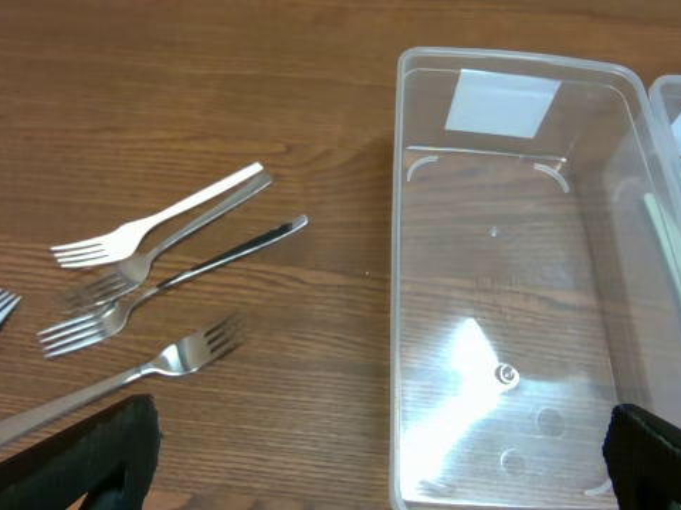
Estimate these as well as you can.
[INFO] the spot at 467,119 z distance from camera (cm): 38.3
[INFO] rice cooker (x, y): Not in the image
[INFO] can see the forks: Yes
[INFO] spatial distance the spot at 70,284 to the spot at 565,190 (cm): 40.8
